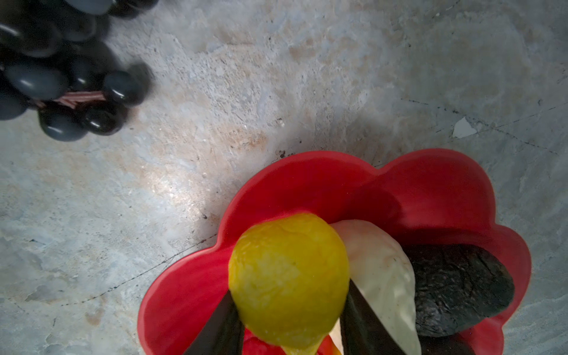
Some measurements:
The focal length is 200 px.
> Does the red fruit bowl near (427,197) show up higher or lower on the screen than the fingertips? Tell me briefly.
In the shot, the red fruit bowl near (427,197) appears higher than the fingertips.
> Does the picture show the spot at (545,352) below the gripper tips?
Yes.
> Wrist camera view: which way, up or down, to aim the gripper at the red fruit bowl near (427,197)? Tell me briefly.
Up, as the camera sees it.
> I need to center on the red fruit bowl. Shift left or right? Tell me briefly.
Confirmed: right.
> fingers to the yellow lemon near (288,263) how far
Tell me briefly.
approx 37 mm
